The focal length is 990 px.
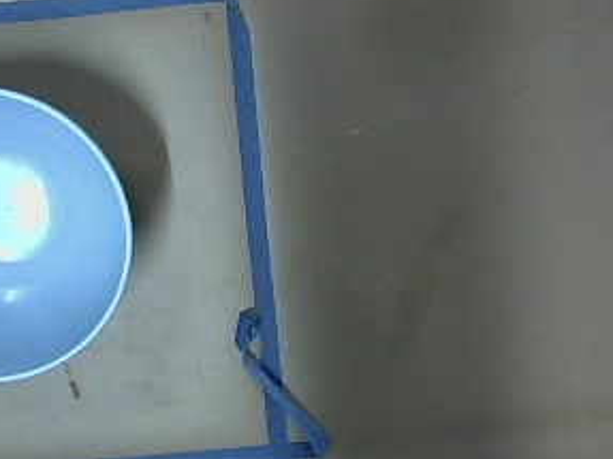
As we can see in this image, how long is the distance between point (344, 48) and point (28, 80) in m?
0.155

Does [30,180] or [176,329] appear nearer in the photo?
[30,180]

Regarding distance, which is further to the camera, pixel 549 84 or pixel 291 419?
pixel 291 419

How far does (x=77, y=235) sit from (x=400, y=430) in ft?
0.640

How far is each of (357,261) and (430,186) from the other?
5.2 centimetres

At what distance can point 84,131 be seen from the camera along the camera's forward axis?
480 mm

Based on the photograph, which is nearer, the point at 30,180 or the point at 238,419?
the point at 30,180

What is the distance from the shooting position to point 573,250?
0.506 m

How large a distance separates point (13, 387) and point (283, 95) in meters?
0.208

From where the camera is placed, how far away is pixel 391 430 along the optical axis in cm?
52.9

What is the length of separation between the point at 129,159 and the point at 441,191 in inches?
6.12

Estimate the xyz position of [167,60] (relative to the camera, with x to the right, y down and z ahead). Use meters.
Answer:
(-0.067, -0.082, 0.472)

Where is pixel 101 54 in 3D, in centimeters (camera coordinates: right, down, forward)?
(-10.0, -8.5, 47.0)

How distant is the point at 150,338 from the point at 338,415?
0.105 metres

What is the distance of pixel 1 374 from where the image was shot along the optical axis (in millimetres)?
461

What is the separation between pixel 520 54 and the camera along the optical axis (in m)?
0.477

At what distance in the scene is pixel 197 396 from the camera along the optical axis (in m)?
0.521

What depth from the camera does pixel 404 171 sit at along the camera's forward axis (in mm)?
491

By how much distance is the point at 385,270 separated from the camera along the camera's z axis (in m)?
0.505

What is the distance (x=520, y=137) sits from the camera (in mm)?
488

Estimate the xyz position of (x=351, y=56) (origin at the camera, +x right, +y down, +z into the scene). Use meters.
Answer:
(0.022, -0.084, 0.474)
